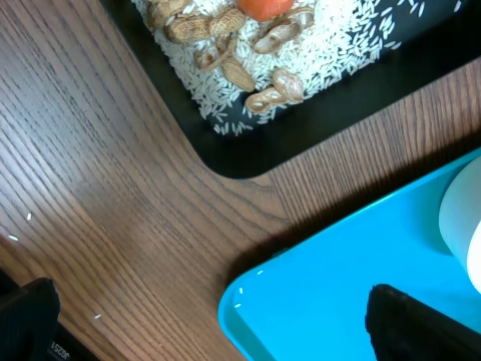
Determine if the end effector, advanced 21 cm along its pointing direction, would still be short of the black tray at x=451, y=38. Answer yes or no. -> no
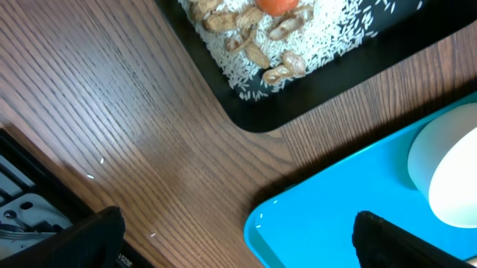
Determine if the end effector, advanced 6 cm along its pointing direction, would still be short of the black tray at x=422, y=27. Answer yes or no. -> yes
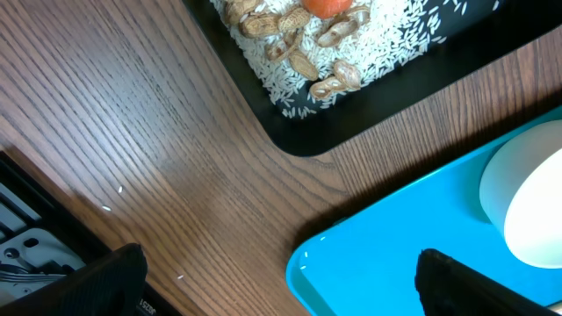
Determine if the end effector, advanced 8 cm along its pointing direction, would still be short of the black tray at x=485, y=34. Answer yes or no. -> yes
